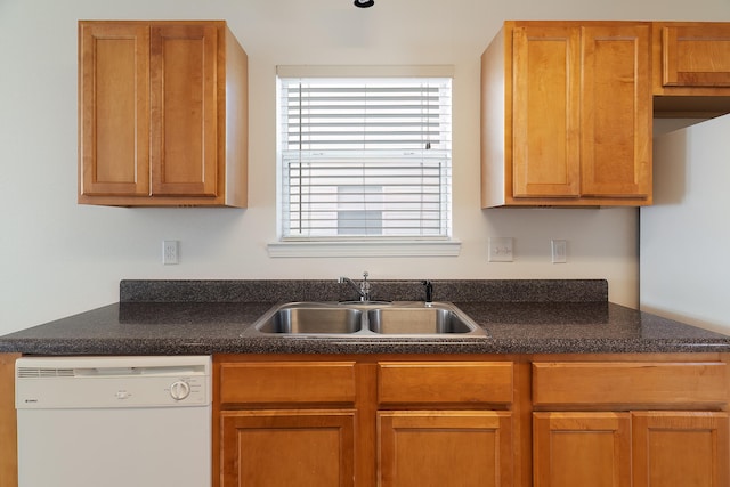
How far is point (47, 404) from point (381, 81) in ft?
6.21

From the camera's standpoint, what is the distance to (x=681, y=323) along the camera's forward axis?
1.58 m

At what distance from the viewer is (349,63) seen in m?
2.07

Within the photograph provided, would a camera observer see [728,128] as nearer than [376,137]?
Yes

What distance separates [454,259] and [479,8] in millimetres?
1261

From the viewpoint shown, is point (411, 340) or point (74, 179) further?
point (74, 179)

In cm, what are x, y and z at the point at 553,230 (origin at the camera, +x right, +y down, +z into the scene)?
(95, -6, 208)

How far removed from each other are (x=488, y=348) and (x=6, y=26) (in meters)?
2.69

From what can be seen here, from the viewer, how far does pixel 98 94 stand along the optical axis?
168cm

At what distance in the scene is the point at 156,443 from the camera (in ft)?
4.29

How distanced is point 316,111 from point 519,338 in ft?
4.83

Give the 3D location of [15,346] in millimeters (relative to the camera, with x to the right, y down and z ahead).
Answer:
(-1102, 324, 1302)

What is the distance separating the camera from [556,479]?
52.6 inches

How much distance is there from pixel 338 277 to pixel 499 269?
31.9 inches

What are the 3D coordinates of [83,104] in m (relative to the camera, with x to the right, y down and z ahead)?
(-1.14, -0.56, 1.67)

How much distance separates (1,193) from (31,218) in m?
0.19

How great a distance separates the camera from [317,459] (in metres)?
1.33

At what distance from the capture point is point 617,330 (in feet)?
4.81

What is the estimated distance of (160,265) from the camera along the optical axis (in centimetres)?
207

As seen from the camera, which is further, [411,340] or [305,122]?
[305,122]

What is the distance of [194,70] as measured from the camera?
1.68 meters
